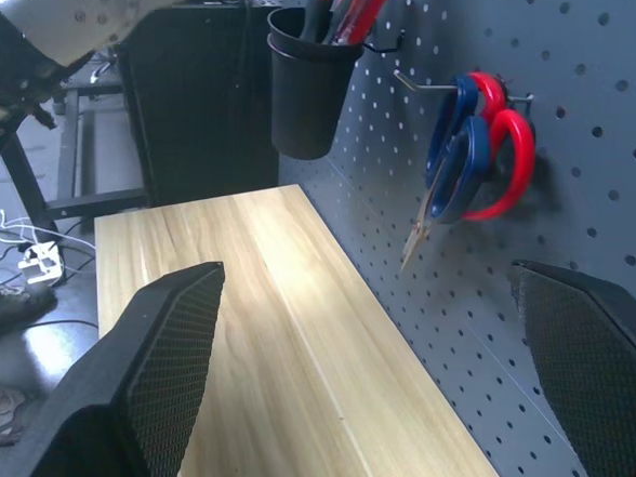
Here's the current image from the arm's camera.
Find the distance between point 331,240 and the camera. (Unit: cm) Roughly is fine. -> 55
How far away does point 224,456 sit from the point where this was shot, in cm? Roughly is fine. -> 34
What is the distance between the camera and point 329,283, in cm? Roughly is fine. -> 49
